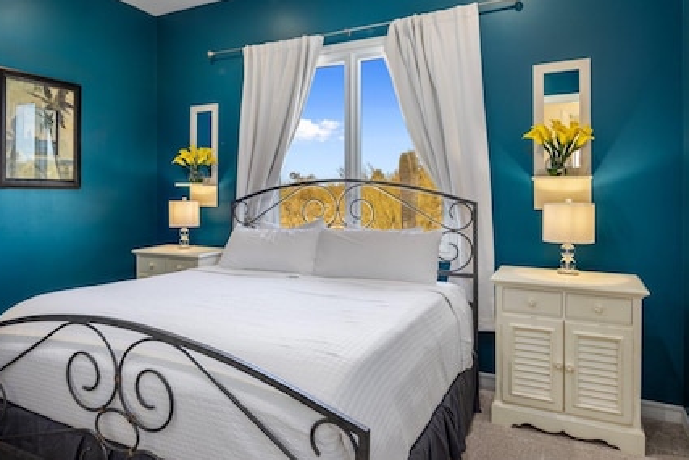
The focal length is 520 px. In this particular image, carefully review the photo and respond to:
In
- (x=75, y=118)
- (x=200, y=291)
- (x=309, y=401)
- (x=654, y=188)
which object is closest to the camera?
(x=309, y=401)

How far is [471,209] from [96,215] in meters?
3.08

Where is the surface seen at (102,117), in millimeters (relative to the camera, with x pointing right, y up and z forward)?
(-2125, 990, 4307)

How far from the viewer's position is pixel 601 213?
3388 mm

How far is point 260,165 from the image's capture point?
4.28 m

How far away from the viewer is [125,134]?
14.9 ft

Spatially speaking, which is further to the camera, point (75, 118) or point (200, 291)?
point (75, 118)

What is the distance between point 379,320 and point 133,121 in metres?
3.50

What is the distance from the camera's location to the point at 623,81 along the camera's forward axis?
3339 millimetres

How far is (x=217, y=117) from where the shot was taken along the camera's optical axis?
458 cm

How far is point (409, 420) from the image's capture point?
77.3 inches

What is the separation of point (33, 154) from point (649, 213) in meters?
4.23

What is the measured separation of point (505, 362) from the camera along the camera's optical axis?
3.09m

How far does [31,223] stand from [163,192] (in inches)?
53.8

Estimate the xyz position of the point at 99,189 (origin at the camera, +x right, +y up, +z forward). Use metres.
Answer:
(-2.15, 0.35, 4.31)

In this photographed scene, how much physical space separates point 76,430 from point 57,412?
0.44 feet

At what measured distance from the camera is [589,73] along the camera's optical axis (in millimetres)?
3409

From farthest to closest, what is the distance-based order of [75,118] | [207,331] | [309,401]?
[75,118] → [207,331] → [309,401]

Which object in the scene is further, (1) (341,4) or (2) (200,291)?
(1) (341,4)

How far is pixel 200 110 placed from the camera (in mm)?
4651

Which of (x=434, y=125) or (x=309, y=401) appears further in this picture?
(x=434, y=125)

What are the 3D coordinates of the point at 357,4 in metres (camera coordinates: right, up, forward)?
(0.09, 1.76, 4.02)

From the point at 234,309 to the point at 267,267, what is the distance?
1.18 m
